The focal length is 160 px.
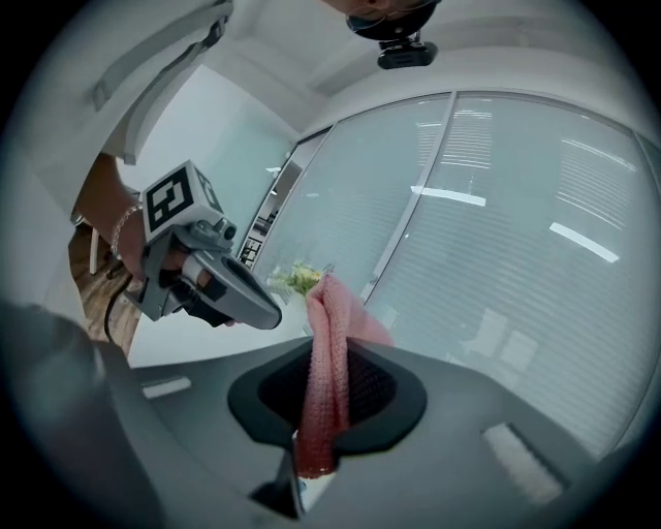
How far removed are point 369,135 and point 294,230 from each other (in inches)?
31.67

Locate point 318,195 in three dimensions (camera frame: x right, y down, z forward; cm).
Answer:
(-8.7, -42.7, 98.2)

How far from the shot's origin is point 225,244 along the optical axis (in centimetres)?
15.3

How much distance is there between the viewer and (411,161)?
22.57 inches

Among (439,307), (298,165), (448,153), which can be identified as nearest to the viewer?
(439,307)

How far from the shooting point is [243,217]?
1978 millimetres

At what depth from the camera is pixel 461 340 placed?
31.7cm

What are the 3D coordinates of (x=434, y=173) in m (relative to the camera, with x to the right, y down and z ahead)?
(0.394, -0.336, 0.489)

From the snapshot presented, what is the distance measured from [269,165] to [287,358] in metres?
2.47

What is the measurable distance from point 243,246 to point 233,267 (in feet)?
7.43

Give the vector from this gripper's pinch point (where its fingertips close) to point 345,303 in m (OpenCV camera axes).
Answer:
(0.017, -0.022, 0.003)

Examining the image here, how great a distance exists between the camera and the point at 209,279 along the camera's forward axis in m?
0.11

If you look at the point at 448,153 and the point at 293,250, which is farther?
the point at 293,250

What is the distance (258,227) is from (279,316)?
2.39 metres

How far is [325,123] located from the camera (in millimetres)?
1356

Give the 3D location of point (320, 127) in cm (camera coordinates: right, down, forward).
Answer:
(-12.2, -146.1, 140.6)

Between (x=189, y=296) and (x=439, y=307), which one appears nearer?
(x=189, y=296)

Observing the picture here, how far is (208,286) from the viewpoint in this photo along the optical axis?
0.11m

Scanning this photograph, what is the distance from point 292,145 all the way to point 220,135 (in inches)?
40.10

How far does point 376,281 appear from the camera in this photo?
0.54 m

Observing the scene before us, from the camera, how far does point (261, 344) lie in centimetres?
46.4

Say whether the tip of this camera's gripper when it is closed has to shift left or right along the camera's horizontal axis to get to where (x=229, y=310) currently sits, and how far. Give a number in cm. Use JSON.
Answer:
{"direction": "left", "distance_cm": 8.2}

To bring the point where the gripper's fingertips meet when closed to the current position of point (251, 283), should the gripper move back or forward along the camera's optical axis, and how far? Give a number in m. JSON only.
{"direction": "forward", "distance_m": 0.061}

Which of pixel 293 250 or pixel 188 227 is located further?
pixel 293 250

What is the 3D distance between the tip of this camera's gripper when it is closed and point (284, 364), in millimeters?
44

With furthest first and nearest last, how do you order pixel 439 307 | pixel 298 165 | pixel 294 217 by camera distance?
pixel 298 165 > pixel 294 217 > pixel 439 307

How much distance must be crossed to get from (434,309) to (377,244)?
1.004 ft
